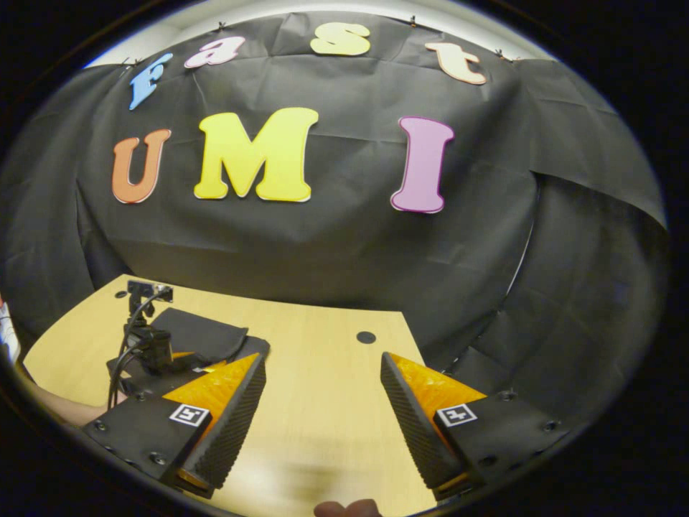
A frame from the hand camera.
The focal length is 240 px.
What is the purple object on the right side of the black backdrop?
A letter I

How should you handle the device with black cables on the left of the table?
Gently, without snagging its cables

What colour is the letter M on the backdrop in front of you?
Bright yellow

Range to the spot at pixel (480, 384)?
About 69.4 cm

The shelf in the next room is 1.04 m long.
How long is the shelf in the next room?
The shelf in the next room is 1.04 m long.

